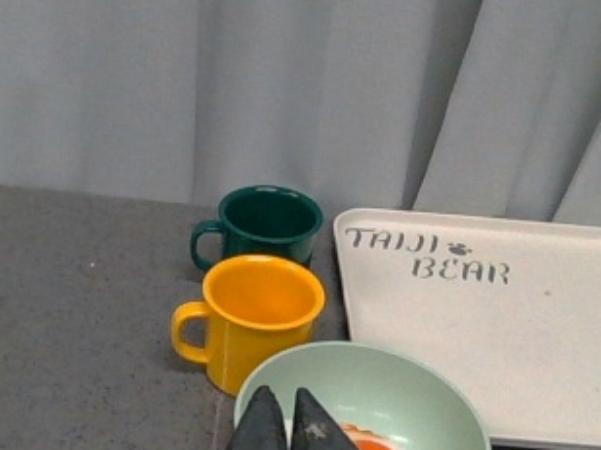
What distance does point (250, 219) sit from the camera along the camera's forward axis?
58.9 centimetres

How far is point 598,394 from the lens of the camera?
1.804 feet

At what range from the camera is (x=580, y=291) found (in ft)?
2.148

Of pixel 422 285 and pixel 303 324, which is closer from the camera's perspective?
pixel 303 324

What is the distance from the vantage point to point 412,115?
66.2 cm

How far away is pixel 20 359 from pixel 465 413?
0.283 m

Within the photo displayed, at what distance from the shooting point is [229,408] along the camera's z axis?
0.483 metres

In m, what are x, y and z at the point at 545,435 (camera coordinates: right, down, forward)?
(0.154, 0.134, 0.507)

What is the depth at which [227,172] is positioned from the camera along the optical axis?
0.699 metres

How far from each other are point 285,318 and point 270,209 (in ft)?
0.382

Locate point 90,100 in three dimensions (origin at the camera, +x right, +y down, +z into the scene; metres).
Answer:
(-0.178, -0.106, 0.652)

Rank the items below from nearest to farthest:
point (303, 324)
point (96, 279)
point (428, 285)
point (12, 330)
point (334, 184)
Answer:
point (303, 324) → point (12, 330) → point (96, 279) → point (428, 285) → point (334, 184)

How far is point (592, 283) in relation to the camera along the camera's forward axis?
2.185ft

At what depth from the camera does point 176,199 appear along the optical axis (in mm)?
705

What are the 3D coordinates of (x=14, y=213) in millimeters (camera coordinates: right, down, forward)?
(-249, -11, 658)

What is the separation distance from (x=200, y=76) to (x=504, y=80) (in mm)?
243

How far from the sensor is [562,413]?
0.527 m

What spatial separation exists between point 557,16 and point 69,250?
415mm

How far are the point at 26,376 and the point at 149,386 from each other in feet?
0.264

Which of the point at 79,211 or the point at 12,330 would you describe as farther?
the point at 79,211

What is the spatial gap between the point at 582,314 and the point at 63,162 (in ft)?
1.478

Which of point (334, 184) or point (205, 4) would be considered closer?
point (205, 4)

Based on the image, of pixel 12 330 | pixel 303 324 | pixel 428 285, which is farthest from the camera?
pixel 428 285
